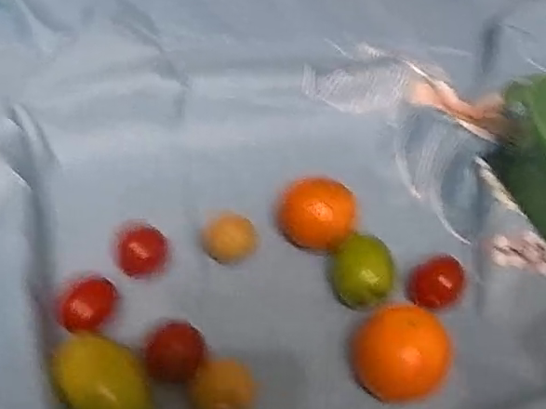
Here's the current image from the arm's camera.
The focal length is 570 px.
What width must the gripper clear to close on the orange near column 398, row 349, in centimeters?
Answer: 4.4
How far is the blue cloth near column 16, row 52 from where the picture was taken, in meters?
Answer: 0.389
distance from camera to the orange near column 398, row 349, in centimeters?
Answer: 23.5
